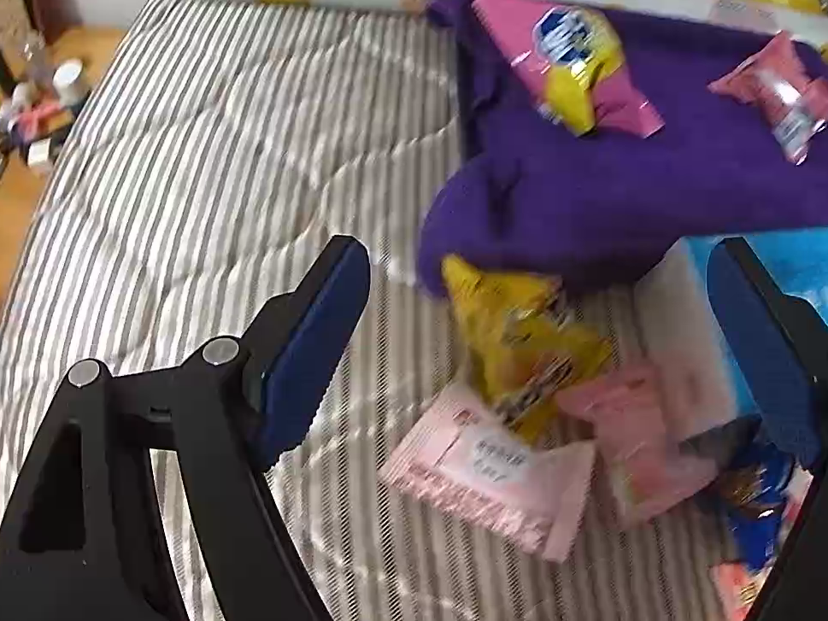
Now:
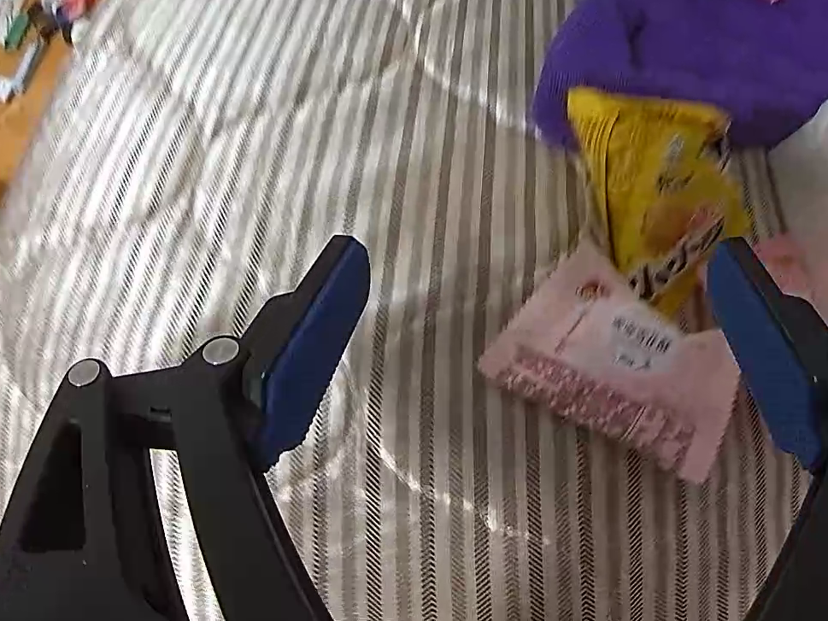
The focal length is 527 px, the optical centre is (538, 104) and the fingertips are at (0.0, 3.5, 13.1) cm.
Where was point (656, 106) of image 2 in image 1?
[500, 280]
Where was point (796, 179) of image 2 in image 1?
[655, 310]
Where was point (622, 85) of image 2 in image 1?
[483, 254]
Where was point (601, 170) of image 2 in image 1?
[467, 323]
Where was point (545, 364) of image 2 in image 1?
[430, 473]
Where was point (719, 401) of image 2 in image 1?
[573, 499]
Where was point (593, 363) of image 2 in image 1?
[465, 473]
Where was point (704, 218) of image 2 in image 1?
[549, 362]
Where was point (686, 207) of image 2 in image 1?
[530, 356]
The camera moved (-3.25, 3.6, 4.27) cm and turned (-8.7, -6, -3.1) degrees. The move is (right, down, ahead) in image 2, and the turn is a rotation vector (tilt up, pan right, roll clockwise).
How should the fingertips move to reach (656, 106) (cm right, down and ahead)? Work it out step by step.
Match in image 1: (500, 280)
Lens distortion: small
With the camera's turn undone = (500, 280) rotated by (8.7, 6, 3.1) degrees = (549, 194)
Disparity in x = 549 - 656 = -107 px
Pixels from centre = 549 - 538 = 11 px
Depth = (focal length · move right - pixels from centre · move ahead) / disparity = (527 · (-3.25) - 11 · 4.27) / (-107) = (-1712.75 - 46.97) / (-107) = -1759.72 / (-107) = 16.4 cm
Right of the camera = (x - centre x) · depth / focal length = (656 - 538) · 16.4 / 527 = 3.7 cm
Down from the camera = (y - centre y) · depth / focal length = (106 - 104) · 16.4 / 527 = 0.1 cm
Offset = (right, down, depth) - fingertips = (3.7, 0.1, 16.4) - (0.0, 3.5, 13.1) = (3.7, -3.4, 3.3) cm
Between the fingers? no
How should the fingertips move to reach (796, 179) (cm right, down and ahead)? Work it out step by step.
Match in image 1: (655, 310)
Lens distortion: too large to triangulate
Depth by eye ≈ 20.2 cm
Right of the camera ≈ 10.9 cm
Down from the camera ≈ 3.2 cm
Offset = (right, down, depth) - fingertips = (10.9, 3.2, 20.2) - (0.0, 3.5, 13.1) = (10.9, -0.3, 7.1) cm
Between the fingers? no
